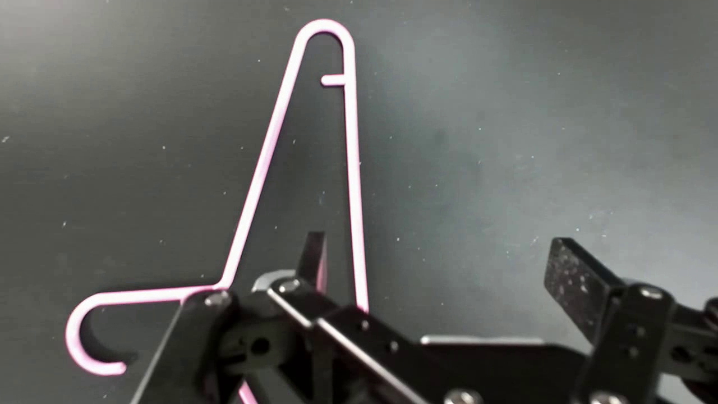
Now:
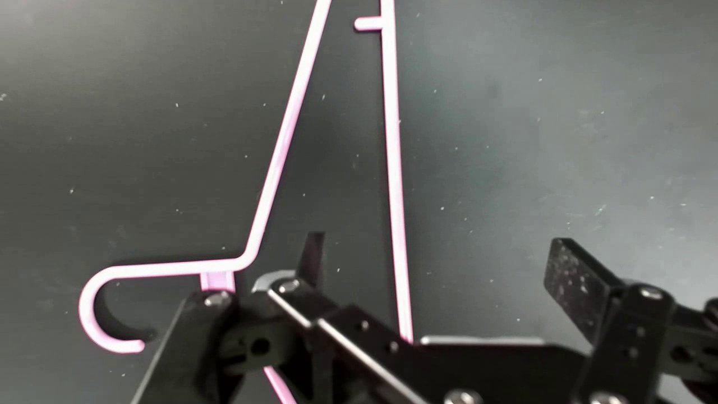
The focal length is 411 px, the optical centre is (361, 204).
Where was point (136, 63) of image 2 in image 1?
[128, 111]
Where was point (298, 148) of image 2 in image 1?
[271, 186]
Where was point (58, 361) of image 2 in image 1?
[43, 384]
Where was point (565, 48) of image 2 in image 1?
[500, 102]
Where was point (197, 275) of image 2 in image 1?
[178, 301]
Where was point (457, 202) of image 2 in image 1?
[411, 234]
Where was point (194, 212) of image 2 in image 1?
[176, 243]
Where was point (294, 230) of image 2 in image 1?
[266, 259]
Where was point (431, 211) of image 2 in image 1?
[388, 241]
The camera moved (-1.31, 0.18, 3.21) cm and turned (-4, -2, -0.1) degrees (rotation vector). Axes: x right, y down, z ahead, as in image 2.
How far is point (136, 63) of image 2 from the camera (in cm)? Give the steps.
In image 1: (128, 111)
Lens distortion: small
With the camera's turn undone = (128, 111) rotated by (4, 2, 0.1) degrees = (143, 82)
Shift in y = 82 − 63 = 19 px
Pixels from centre = 82 − 204 = -122 px
Depth = (focal length × move down − pixels from centre × move ahead) / shift = (411 × 0.18 − (-122) × 3.21) / 19 = (73.98 − (-391.62)) / 19 = 465.6 / 19 = 24.5 cm
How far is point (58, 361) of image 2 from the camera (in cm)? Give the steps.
In image 1: (43, 384)
Lens distortion: small
With the camera's turn undone = (43, 384) rotated by (4, 2, 0.1) degrees = (73, 346)
Shift in x = 73 − 58 = 15 px
Pixels from centre = 73 − 361 = -288 px
Depth = (focal length × move right − pixels from centre × move ahead) / shift = (411 × (-1.31) − (-288) × 3.21) / 15 = (-538.41 − (-924.48)) / 15 = 386.07 / 15 = 25.7 cm
